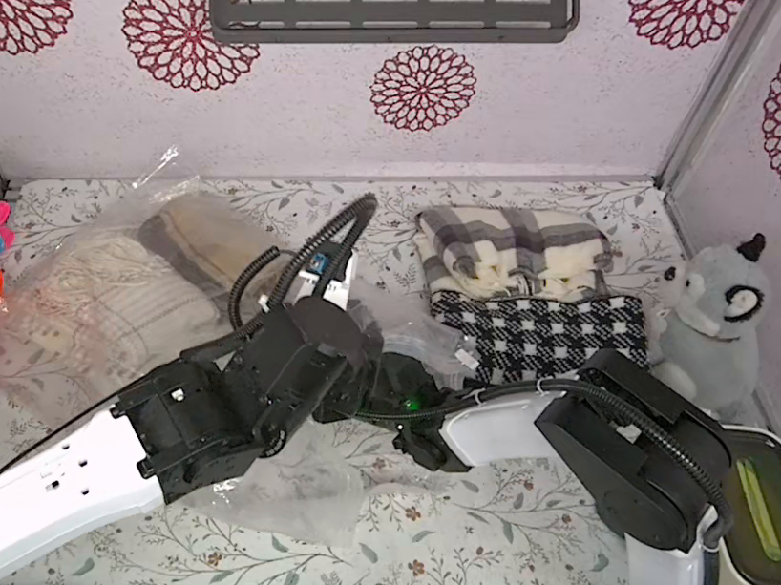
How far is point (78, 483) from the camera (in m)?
0.443
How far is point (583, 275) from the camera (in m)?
1.039
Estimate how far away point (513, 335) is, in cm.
96.6
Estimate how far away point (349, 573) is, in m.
0.835
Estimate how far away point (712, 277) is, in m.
0.858
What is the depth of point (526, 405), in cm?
60.9
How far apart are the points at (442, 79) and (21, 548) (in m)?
0.923
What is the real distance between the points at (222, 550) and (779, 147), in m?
0.939
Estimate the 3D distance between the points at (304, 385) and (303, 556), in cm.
43.9
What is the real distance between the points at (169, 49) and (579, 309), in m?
0.714
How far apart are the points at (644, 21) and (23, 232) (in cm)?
102.0
